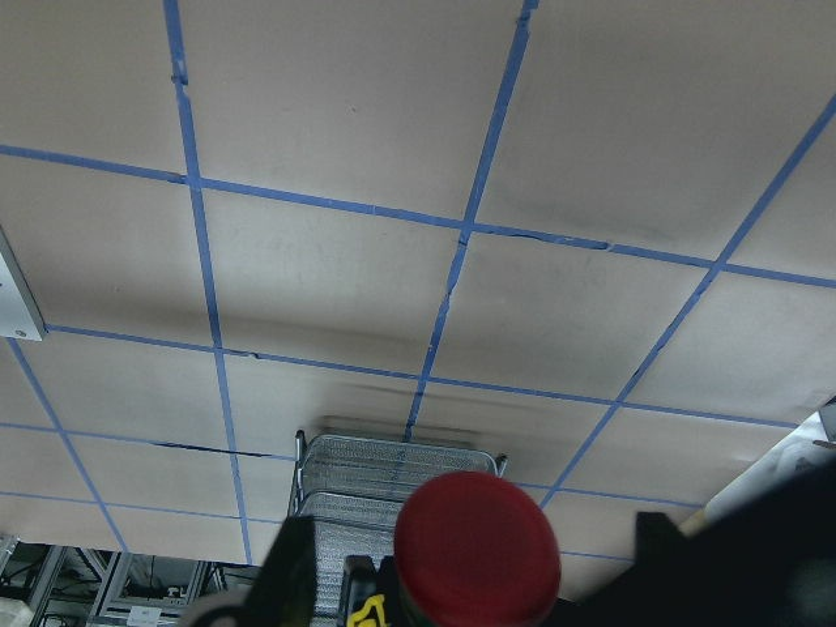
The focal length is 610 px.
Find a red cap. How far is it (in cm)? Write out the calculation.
Location: (477, 561)
Endpoints: (395, 549), (557, 549)
Apparent size = 557 − 395 = 162 px
Actual size ≈ 3.7 cm
Distance = focal length × actual size ÷ apparent size = 610 × 3.7 ÷ 162 = 13.9 cm
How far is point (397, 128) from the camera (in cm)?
44.3
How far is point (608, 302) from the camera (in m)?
0.57
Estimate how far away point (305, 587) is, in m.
0.13
